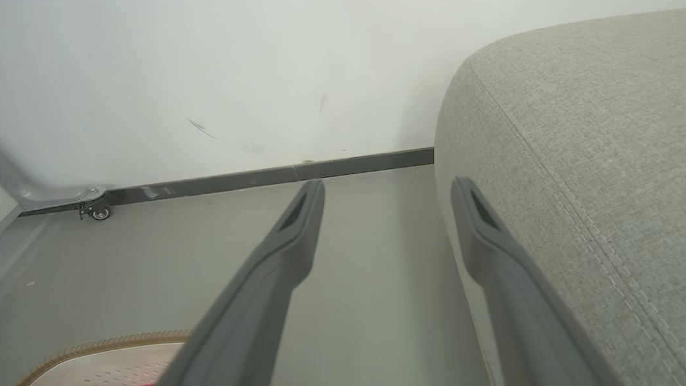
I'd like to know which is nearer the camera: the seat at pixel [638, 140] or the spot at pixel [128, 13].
seat at pixel [638, 140]
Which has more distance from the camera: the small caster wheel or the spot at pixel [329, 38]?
small caster wheel
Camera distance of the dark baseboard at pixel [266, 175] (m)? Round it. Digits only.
0.80
